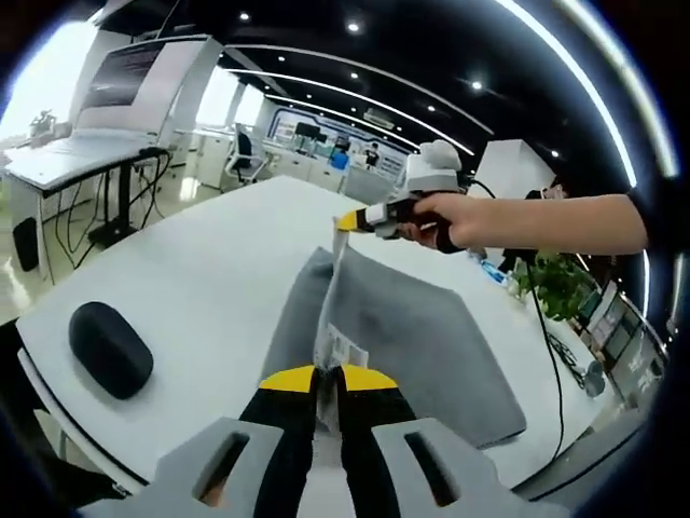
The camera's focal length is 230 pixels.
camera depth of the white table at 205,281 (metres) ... 0.25
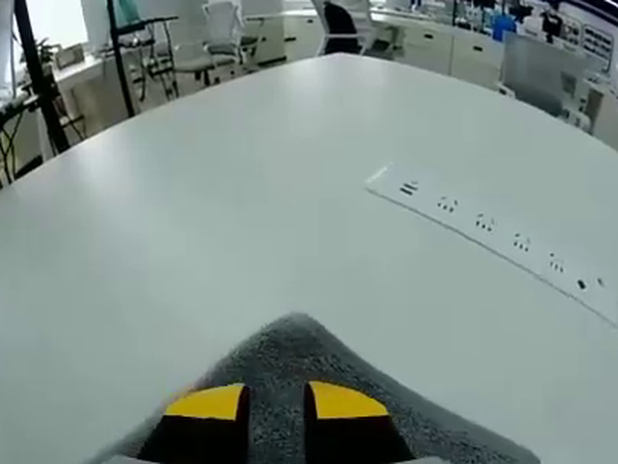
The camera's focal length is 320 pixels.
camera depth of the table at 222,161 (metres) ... 0.36
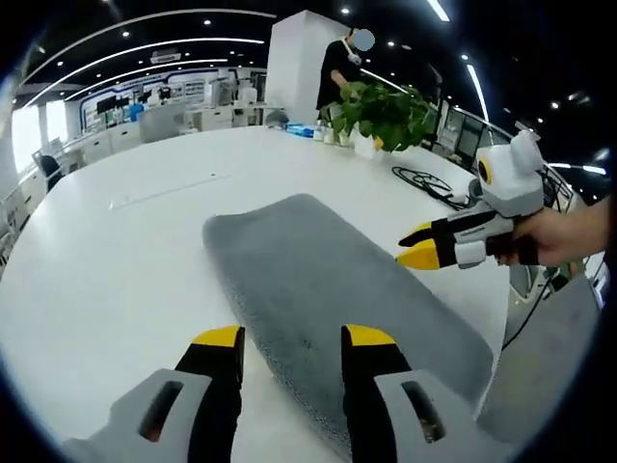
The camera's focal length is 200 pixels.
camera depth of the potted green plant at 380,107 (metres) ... 0.51
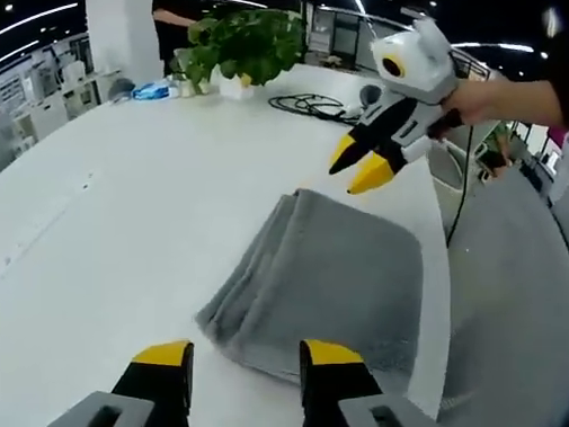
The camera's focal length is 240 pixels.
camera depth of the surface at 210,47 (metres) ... 0.52
